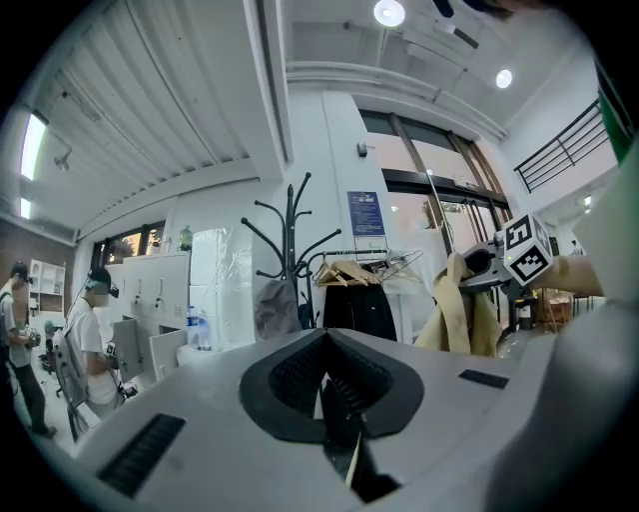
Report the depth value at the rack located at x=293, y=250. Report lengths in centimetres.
The rack located at x=293, y=250 lies at roughly 56.0 centimetres from the camera.

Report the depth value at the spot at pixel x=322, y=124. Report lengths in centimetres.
The spot at pixel x=322, y=124 lies at roughly 163.3 centimetres from the camera.

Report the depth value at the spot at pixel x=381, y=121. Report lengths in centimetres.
The spot at pixel x=381, y=121 lies at roughly 231.4 centimetres from the camera.

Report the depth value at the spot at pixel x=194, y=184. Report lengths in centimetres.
The spot at pixel x=194, y=184 lies at roughly 129.1 centimetres from the camera.

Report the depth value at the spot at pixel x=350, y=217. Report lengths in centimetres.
The spot at pixel x=350, y=217 lies at roughly 131.8 centimetres from the camera.

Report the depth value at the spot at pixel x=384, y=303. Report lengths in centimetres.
The spot at pixel x=384, y=303 lies at roughly 84.8 centimetres from the camera.

